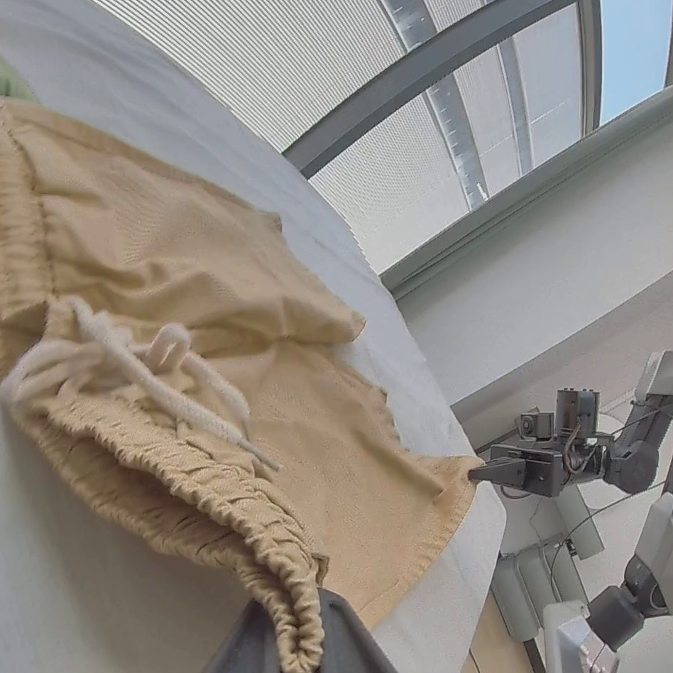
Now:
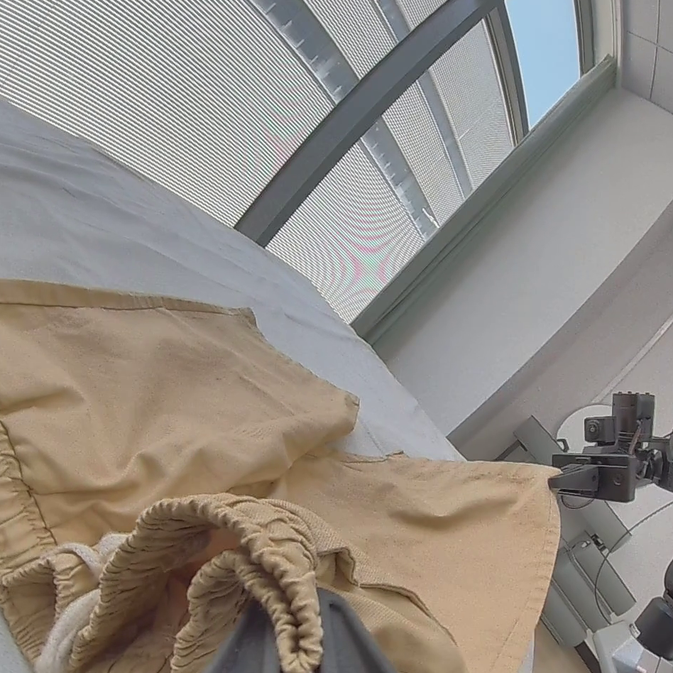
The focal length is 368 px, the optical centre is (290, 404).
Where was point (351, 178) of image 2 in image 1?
[408, 132]
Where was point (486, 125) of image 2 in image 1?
[560, 113]
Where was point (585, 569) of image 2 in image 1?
[551, 568]
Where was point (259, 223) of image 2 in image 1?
[305, 156]
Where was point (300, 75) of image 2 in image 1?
[378, 20]
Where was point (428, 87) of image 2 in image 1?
[509, 61]
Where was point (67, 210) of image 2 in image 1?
[122, 89]
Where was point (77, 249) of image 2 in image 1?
[126, 120]
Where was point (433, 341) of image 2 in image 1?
[456, 311]
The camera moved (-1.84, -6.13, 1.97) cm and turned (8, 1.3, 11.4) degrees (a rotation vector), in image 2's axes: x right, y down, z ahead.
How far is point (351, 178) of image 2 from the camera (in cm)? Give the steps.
Match in image 1: (408, 132)
Lens distortion: too large to triangulate
Depth by eye ≈ 145.2 cm
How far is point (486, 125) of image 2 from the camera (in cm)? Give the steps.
Match in image 1: (560, 113)
Lens distortion: too large to triangulate
Depth by eye ≈ 158.1 cm
